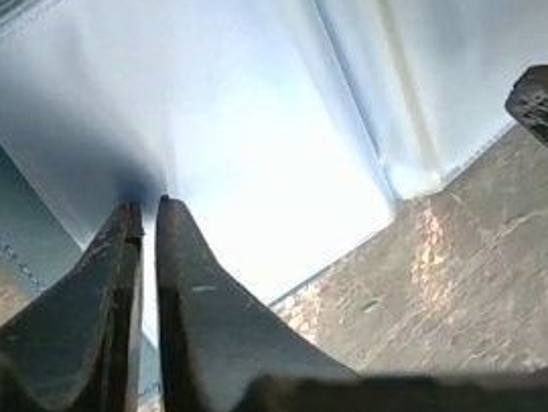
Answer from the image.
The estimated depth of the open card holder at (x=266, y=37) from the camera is 14.5 cm.
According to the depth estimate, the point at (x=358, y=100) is 16.8 cm from the camera.
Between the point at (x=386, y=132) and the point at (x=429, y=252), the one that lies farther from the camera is the point at (x=429, y=252).
